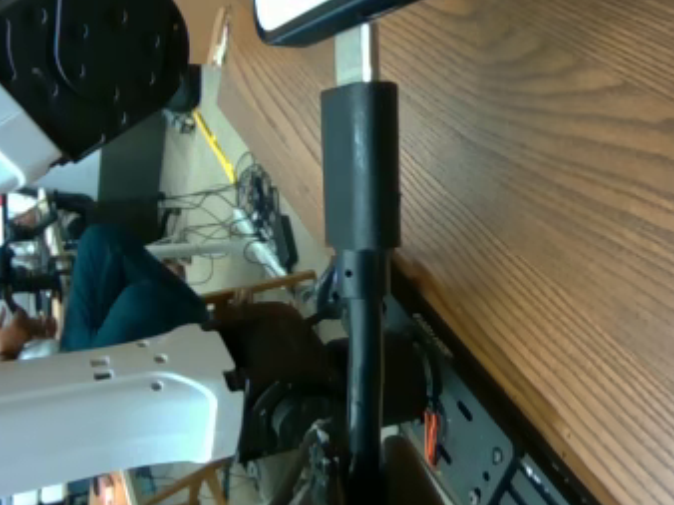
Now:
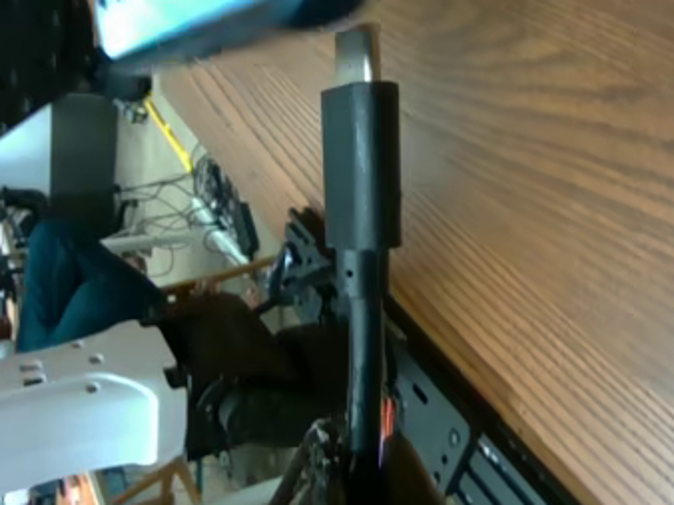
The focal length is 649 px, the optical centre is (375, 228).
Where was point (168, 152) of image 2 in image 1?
[213, 163]
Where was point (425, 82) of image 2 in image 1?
[482, 107]
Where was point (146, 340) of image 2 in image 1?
[208, 343]
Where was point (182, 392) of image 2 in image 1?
[240, 395]
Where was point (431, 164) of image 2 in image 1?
[485, 187]
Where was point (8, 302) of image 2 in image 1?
[54, 302]
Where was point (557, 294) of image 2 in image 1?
[607, 320]
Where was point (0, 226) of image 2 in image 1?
[51, 228]
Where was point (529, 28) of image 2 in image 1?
[589, 60]
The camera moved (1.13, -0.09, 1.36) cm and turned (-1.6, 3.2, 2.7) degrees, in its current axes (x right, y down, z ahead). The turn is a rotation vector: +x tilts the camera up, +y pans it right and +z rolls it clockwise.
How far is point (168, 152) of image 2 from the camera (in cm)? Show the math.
Match in image 1: (213, 163)
Lens distortion: small
Without the rotation = (213, 163) rotated by (1.6, -3.2, -2.7) degrees = (170, 152)
Shift in x = 170 - 168 = 2 px, too small to triangulate
Depth: about 337.7 cm
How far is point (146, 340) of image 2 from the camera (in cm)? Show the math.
Match in image 1: (208, 343)
Lens distortion: small
Without the rotation = (208, 343) rotated by (1.6, -3.2, -2.7) degrees = (175, 335)
Shift in x = 175 - 146 = 29 px
Pixels from centre = 175 - 375 = -200 px
Depth = (focal length * move right - pixels from centre * move ahead) / shift = (649 * 1.13 - (-200) * 1.36) / 29 = (733.37 - (-272)) / 29 = 1005.37 / 29 = 34.7 cm
